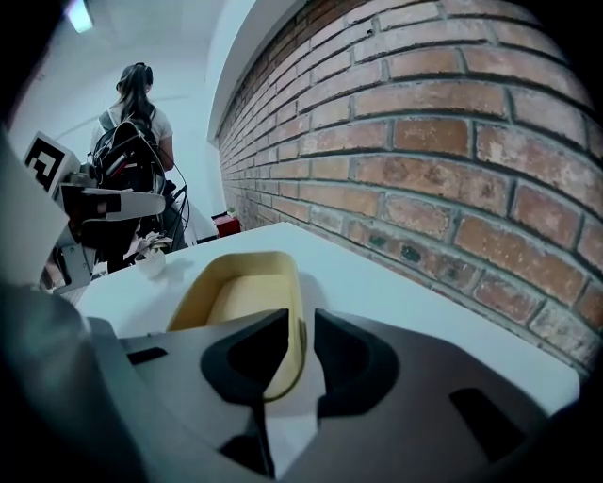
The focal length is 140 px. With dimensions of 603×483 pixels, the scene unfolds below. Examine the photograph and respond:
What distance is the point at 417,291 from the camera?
170 mm

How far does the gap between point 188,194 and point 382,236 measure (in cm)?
216.7

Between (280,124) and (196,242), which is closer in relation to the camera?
(280,124)

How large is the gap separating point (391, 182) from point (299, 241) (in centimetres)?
22.0

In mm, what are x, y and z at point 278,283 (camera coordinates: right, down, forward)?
(-31, 56, 179)

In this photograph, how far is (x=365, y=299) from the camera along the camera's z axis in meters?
0.17

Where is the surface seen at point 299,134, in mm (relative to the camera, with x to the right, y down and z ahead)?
(-8, -273, 318)

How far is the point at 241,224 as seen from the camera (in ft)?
3.72

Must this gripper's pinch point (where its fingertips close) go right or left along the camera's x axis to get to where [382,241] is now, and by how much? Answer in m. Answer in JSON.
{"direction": "right", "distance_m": 0.147}

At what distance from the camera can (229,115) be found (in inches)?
31.38

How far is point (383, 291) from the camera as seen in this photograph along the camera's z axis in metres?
0.18

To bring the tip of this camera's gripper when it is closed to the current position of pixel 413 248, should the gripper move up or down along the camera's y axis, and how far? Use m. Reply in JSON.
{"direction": "up", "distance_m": 0.040}

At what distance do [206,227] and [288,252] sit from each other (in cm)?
204.2

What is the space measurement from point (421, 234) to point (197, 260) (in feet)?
1.31

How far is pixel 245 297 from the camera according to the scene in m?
0.16

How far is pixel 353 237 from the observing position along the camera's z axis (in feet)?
0.91

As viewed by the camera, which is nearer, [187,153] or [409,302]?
[409,302]

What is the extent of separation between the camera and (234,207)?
1238 millimetres

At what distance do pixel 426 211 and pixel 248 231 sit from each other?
0.39 metres

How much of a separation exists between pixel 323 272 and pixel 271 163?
0.43 m

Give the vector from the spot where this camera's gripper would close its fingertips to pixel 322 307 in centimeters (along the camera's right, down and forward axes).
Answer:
(3.2, 3.0, 5.9)

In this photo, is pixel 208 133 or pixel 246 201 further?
pixel 208 133

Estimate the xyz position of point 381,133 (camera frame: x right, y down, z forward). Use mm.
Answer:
(122, -165, 173)

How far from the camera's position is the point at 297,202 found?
40.7cm

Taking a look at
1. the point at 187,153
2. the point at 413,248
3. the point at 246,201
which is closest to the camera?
the point at 413,248

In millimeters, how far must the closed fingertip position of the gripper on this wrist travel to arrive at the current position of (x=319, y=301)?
77

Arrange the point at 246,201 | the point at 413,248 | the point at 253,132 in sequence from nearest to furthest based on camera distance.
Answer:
the point at 413,248 < the point at 253,132 < the point at 246,201
